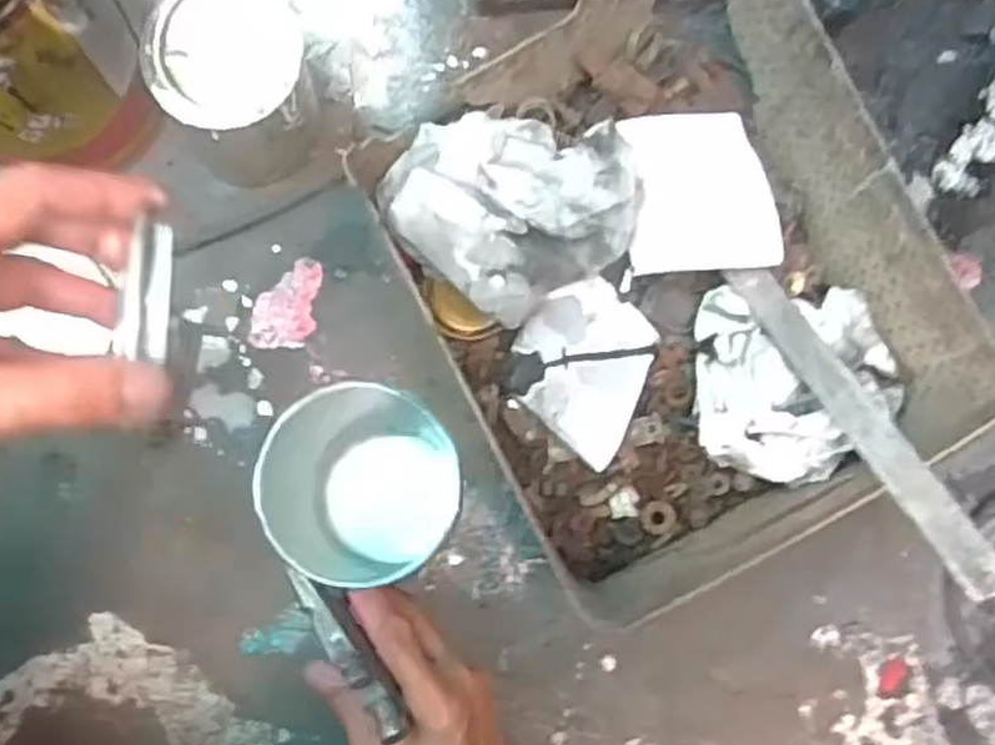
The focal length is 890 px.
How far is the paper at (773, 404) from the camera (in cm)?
59.4
